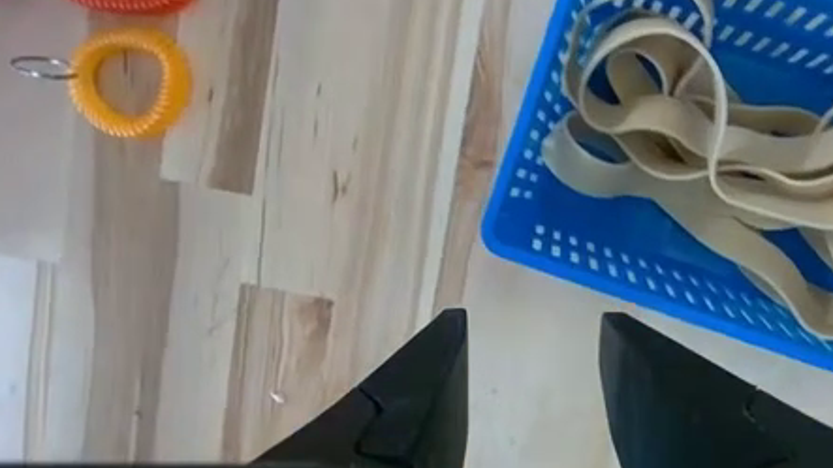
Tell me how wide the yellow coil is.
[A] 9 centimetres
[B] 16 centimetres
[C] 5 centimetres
[C]
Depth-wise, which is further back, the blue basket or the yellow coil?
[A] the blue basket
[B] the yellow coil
[B]
